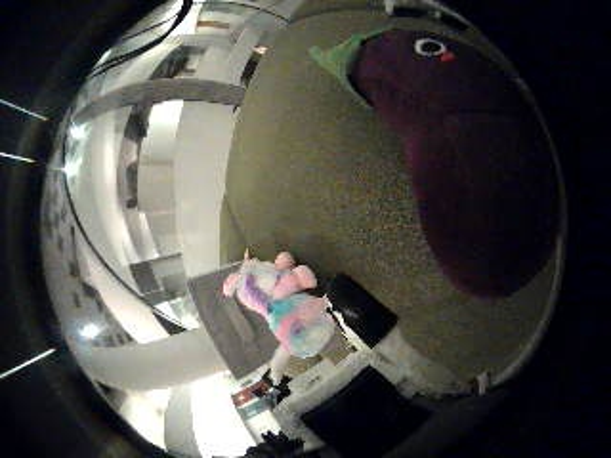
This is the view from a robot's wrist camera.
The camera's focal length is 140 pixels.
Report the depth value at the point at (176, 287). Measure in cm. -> Approximately 311 centimetres.
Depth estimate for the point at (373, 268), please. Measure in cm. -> Somewhere near 13 centimetres.
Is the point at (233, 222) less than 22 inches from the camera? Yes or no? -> Yes.
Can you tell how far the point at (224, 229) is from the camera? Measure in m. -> Roughly 0.52 metres.
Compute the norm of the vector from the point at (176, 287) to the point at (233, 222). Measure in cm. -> Roughly 475 centimetres.
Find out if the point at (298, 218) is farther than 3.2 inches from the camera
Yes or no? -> Yes.
